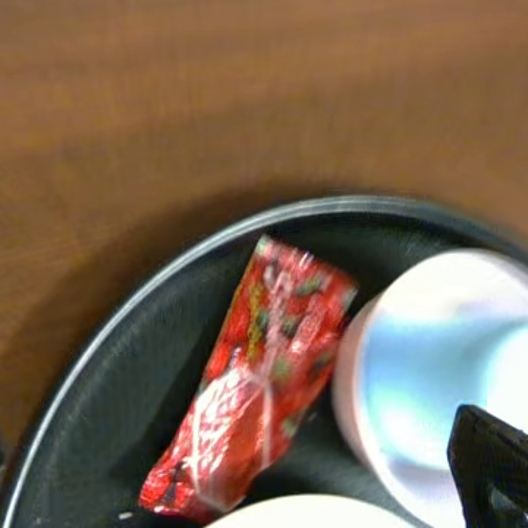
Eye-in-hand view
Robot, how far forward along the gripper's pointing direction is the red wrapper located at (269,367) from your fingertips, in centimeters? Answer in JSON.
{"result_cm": 11.0}
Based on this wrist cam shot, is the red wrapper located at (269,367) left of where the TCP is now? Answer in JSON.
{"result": false}
